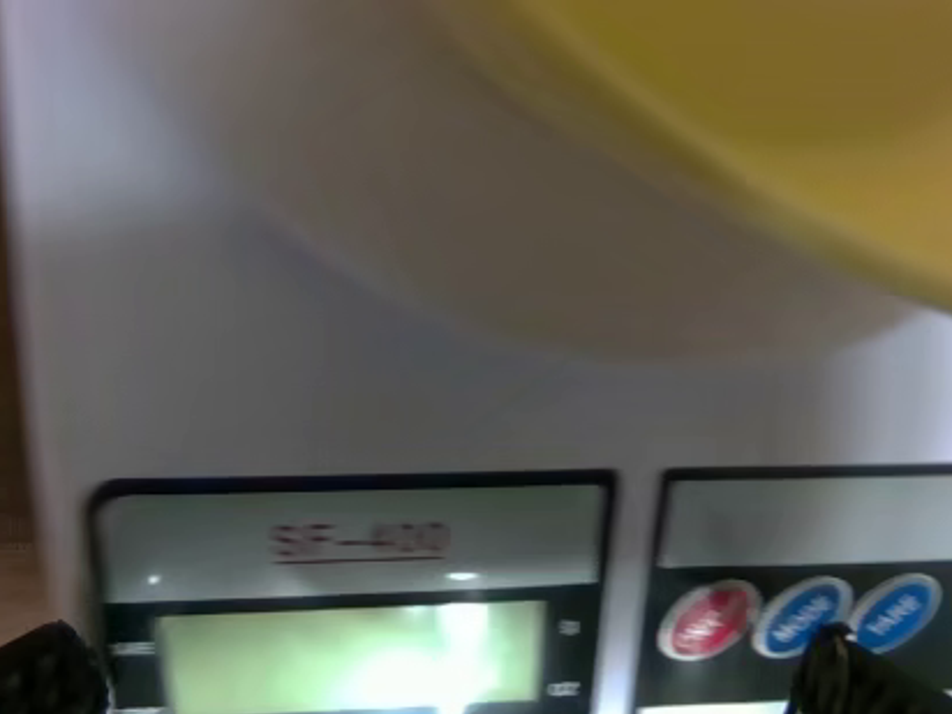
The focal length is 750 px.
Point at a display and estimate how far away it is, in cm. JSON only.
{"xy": [447, 657], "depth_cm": 10.5}
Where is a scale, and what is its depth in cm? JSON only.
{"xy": [458, 558], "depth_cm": 10.0}
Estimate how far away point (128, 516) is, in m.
0.092
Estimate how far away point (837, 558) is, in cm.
10.8
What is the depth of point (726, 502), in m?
0.103
